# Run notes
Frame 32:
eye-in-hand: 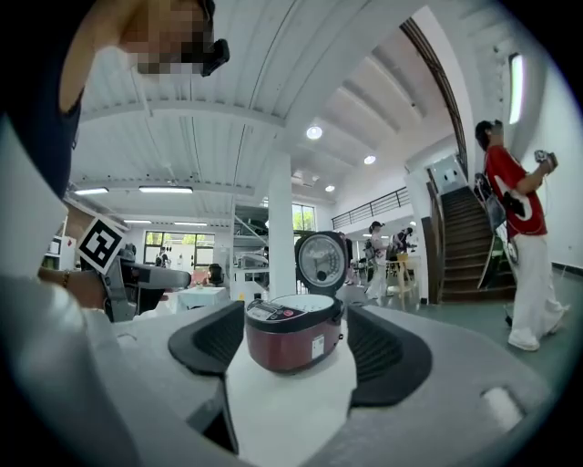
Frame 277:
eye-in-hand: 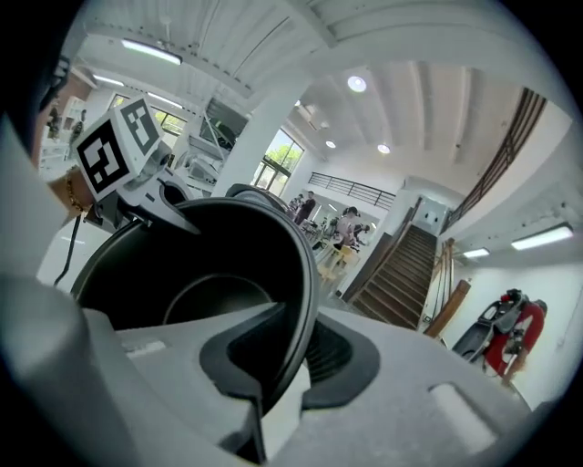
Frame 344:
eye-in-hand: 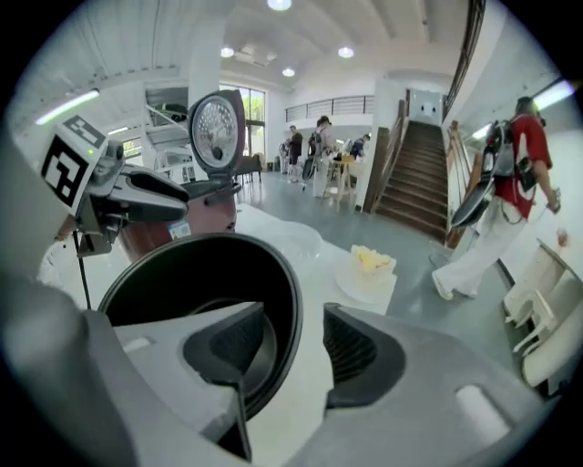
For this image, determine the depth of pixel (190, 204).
About 0.8 feet

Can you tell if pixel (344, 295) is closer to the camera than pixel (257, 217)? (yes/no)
Yes

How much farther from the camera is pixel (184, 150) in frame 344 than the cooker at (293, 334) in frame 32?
3.0 feet

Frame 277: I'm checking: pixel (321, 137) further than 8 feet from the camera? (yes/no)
Yes

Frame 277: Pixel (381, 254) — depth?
About 6.3 feet

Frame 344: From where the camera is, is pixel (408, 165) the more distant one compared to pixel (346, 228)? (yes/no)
Yes

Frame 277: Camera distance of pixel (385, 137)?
About 14.3 feet

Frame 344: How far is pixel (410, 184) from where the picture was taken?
About 6.6 feet

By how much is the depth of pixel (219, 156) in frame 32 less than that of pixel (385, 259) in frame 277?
2.9 feet

